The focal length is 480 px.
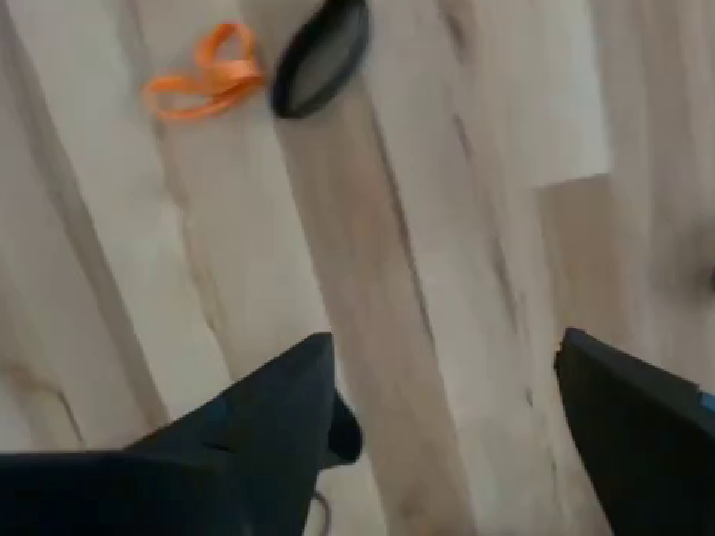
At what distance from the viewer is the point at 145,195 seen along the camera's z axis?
0.697 ft

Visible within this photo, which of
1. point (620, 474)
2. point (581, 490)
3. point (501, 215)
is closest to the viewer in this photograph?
point (620, 474)

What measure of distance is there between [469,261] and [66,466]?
183 millimetres

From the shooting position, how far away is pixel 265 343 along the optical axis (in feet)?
0.732

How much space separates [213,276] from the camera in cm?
21.8

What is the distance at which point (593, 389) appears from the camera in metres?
0.082

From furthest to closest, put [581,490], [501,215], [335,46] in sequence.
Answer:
[581,490] > [501,215] > [335,46]

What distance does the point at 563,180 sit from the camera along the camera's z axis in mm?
193

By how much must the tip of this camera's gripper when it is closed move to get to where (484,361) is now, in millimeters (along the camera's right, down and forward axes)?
(36, 23, 107)

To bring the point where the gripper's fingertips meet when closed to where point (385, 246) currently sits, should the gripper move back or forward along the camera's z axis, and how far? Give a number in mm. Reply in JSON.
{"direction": "forward", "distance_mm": 100}

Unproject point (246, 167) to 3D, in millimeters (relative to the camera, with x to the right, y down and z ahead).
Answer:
(-45, -42, 206)

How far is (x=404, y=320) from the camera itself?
0.214 meters

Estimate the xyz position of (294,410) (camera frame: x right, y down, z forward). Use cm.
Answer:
(-1.0, 2.2, 7.7)

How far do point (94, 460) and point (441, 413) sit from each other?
0.202 metres

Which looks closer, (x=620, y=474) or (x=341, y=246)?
(x=620, y=474)

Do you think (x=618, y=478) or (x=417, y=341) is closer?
(x=618, y=478)

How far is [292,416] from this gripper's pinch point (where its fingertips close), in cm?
4.4

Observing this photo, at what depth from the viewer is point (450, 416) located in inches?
8.76

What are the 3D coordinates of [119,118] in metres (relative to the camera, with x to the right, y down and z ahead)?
(-0.096, -0.061, 0.206)

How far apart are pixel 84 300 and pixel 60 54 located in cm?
10.2

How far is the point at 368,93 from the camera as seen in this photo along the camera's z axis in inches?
7.62

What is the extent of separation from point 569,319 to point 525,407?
0.152 feet

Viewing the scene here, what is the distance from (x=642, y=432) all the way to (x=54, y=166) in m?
0.232

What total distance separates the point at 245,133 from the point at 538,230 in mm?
128

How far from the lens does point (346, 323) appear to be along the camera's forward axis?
217 millimetres

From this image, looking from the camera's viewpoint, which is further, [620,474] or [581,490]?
[581,490]

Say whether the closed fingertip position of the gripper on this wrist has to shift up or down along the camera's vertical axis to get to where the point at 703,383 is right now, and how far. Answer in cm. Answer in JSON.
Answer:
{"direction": "down", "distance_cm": 3.5}
